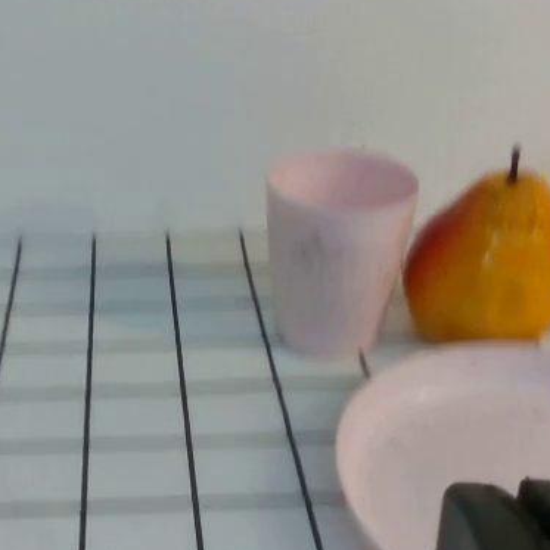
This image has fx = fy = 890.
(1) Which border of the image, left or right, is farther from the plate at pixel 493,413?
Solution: left
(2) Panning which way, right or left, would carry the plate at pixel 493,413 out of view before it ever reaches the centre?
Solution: left
